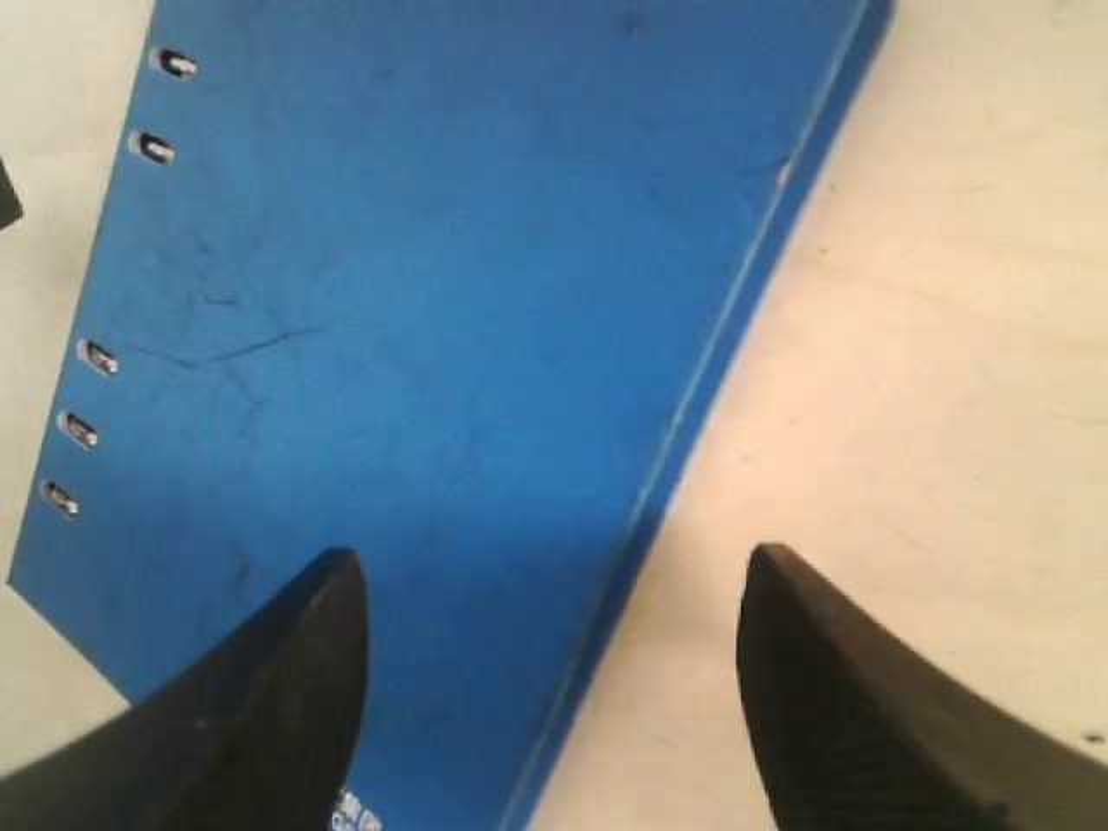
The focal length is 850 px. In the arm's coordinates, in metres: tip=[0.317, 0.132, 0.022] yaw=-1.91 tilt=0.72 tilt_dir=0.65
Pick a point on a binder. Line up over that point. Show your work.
Binder: pixel (431, 310)
Where the gripper would land: (621, 581)
Error right in the image ≈ -0.038 m
Error up in the image ≈ 0.044 m
Image right, in the arm's axes = (cos(yaw), sin(yaw)) = (cos(-1.91), sin(-1.91)) = (-0.333, -0.943)
Image up, in the arm's axes = (-sin(yaw), cos(yaw)) = (0.943, -0.333)
Move = error right × image right + error up × image up = -0.038 × (-0.333, -0.943) + 0.044 × (0.943, -0.333) = (0.054, 0.021) m
New position = tip + move = (0.317, 0.132) + (0.054, 0.021) = (0.371, 0.153) m
Length of the move = √(0.054² + 0.021²) = 0.058 m
Lined up to begin with (within 0.02 m)? 0.058 ≥ 0.02, so no
